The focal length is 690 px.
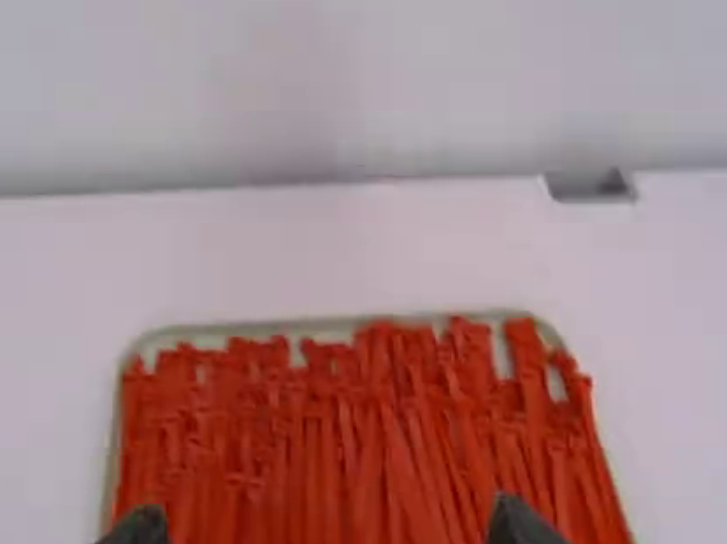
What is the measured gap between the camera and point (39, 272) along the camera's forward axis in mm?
435

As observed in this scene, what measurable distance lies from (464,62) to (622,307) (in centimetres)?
19.5

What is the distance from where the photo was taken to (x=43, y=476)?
0.345 metres

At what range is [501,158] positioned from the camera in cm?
54.3

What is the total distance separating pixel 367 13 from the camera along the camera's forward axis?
0.439m

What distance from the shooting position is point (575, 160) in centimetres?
55.4

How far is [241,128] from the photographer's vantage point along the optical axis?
491mm

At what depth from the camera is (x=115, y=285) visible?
0.433 meters

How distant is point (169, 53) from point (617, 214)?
13.11 inches

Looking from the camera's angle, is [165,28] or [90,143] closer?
[165,28]

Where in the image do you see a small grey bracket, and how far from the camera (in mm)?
(589, 186), 537 mm

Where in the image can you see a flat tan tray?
[146, 341]

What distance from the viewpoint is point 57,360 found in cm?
39.2

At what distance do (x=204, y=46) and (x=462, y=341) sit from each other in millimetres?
249

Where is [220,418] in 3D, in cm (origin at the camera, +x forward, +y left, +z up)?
(36.1, 7.7, -7.8)

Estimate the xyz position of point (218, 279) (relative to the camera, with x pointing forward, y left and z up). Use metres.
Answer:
(0.442, 0.094, -0.005)

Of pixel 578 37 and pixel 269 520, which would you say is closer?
pixel 269 520

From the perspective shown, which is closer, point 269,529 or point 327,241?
point 269,529

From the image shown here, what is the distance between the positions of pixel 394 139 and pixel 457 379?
0.209 m
